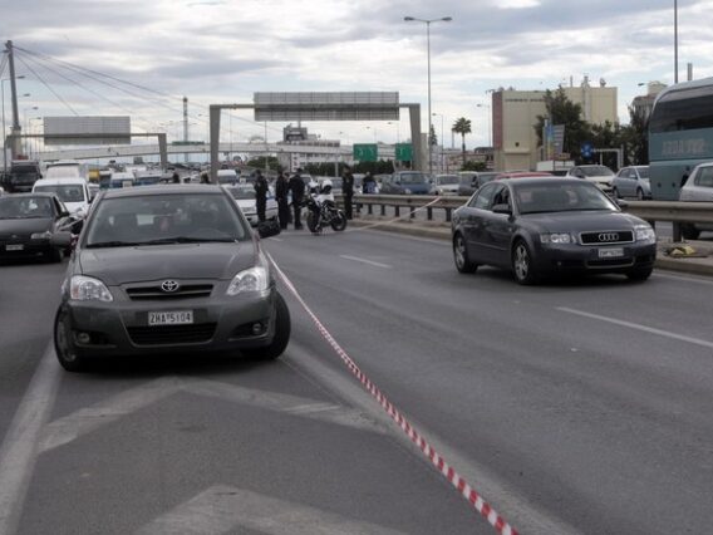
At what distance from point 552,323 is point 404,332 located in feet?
5.18

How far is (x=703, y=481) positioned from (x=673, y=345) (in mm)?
4357

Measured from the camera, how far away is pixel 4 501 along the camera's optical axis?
18.1ft

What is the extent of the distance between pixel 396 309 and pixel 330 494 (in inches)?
298

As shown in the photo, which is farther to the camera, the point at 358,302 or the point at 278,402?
the point at 358,302

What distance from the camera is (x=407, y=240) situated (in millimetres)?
27277

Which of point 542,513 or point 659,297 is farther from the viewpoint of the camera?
point 659,297

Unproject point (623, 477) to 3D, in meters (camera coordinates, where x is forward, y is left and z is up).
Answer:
(5.73, -1.38, -1.08)

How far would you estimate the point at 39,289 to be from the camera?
1734cm

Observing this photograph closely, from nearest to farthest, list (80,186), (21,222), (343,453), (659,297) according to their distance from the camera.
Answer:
(343,453) → (659,297) → (21,222) → (80,186)

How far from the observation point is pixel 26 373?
9.33 m

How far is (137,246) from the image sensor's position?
9561 millimetres

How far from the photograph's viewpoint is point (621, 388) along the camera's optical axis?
8.02 metres

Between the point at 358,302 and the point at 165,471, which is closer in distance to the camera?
the point at 165,471

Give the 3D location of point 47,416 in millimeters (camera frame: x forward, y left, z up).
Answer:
(7554, 2101, -1010)

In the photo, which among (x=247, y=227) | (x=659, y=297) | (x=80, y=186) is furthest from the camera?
(x=80, y=186)

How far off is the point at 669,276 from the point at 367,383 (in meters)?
8.61

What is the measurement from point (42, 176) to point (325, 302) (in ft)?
179

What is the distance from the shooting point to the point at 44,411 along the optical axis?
7.71m

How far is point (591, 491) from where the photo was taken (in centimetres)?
550

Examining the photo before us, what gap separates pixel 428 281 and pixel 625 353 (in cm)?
690

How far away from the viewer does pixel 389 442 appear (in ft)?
21.5

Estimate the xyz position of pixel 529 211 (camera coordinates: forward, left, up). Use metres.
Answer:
(15.66, -2.43, 0.79)
